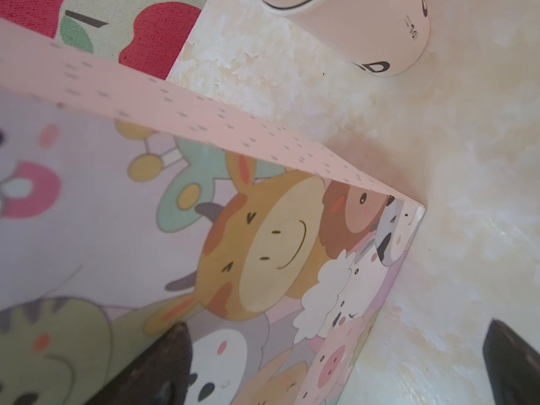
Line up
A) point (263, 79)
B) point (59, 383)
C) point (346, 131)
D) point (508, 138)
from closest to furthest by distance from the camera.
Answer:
1. point (59, 383)
2. point (508, 138)
3. point (346, 131)
4. point (263, 79)

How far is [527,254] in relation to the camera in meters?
0.15

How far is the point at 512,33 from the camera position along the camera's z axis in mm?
160

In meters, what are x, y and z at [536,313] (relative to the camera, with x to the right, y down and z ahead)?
(0.145, 0.058, 0.148)

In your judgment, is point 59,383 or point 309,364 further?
point 309,364

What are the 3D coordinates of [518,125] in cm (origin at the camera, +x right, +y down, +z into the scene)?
(15.1, -4.3, 15.6)

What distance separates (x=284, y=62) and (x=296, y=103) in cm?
5.0

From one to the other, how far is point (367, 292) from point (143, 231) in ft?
0.48

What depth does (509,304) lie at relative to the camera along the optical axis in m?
0.16

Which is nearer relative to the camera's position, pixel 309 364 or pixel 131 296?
pixel 131 296

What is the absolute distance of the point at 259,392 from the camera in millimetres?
150

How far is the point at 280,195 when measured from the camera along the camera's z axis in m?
0.11

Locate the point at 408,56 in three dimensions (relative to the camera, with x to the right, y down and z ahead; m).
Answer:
(0.099, -0.097, 0.194)

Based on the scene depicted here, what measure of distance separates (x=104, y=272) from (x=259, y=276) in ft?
0.16

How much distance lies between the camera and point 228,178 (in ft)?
0.30

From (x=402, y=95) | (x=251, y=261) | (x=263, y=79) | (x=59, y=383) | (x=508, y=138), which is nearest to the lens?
(x=59, y=383)

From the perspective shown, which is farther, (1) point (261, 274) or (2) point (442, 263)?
(2) point (442, 263)

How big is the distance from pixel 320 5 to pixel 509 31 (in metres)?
0.13

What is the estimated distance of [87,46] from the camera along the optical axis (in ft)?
1.56

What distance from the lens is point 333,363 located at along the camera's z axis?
19.5cm

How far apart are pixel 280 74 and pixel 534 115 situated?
0.23 m

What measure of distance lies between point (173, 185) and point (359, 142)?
0.607 ft

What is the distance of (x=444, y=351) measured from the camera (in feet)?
0.59
